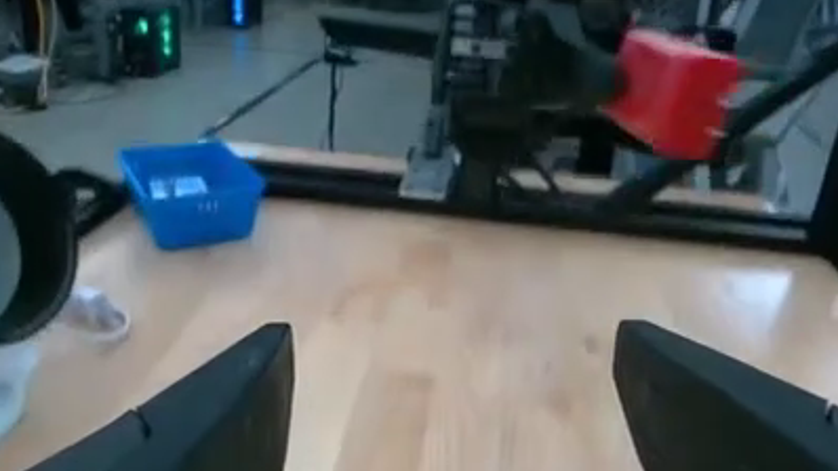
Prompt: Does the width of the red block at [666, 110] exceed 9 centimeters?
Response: No.

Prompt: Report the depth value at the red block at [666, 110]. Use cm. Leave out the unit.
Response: 31.5

